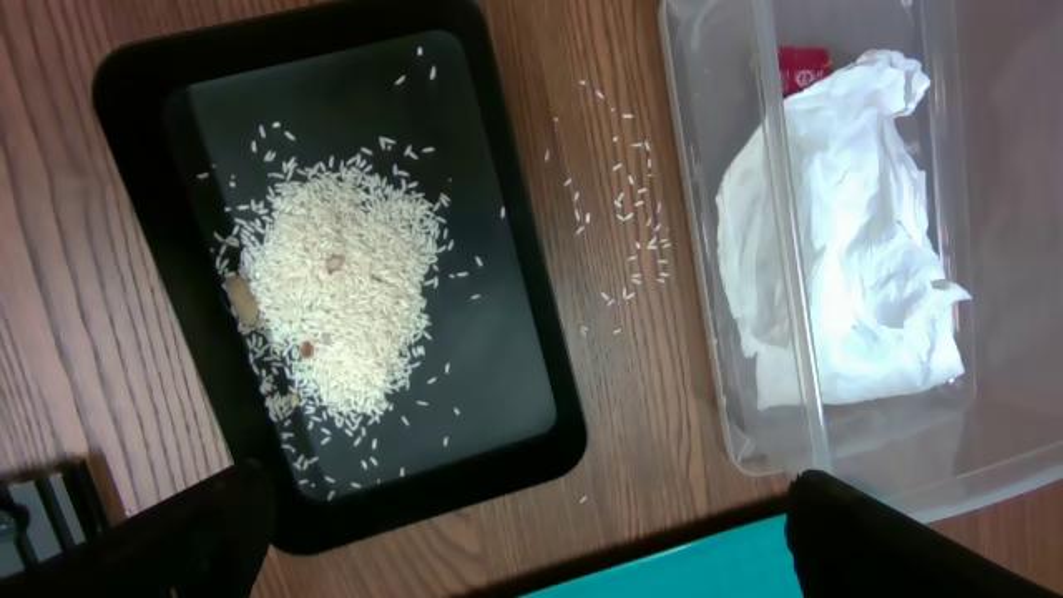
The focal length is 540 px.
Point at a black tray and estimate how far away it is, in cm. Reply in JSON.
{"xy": [540, 299], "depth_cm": 33.3}
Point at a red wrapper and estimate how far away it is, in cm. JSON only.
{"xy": [804, 67], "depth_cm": 29.1}
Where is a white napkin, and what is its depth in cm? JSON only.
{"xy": [847, 249], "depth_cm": 31.5}
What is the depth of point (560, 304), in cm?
33.6
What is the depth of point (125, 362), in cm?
30.1
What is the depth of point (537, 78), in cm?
31.3
